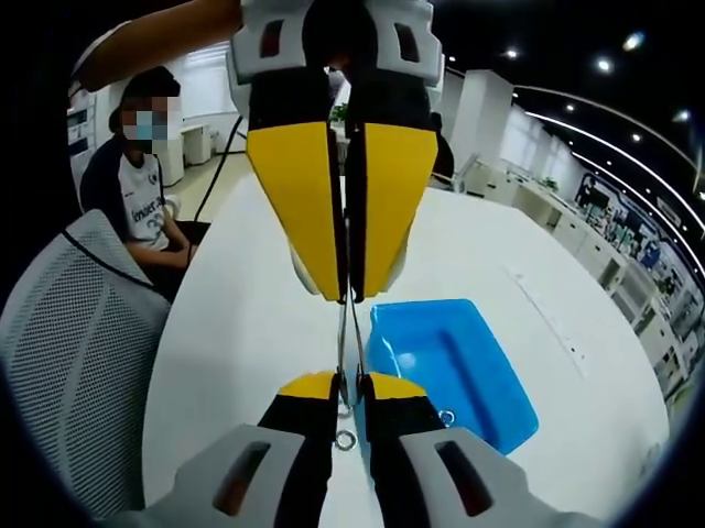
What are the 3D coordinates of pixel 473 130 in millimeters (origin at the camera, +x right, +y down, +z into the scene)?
(2084, -2453, 3195)

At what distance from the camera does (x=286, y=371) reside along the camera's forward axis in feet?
0.641

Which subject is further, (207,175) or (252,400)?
(207,175)

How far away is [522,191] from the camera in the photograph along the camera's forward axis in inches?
92.10

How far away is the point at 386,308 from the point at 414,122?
0.576 ft

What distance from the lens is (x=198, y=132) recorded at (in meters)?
2.644

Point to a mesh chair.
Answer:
[77, 364]

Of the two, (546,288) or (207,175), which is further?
(207,175)

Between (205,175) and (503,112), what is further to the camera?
(503,112)

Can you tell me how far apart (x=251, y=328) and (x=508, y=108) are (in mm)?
5127

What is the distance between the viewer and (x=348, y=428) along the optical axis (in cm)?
16.2

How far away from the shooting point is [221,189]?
228.7cm

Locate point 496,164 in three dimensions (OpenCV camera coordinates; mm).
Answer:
(2780, -2064, 3642)

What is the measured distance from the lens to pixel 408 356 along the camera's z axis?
22.8cm

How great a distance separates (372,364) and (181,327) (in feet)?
0.692

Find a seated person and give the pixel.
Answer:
(144, 198)

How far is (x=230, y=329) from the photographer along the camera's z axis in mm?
216

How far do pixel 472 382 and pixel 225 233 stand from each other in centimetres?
41.6

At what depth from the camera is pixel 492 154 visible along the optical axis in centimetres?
351.1
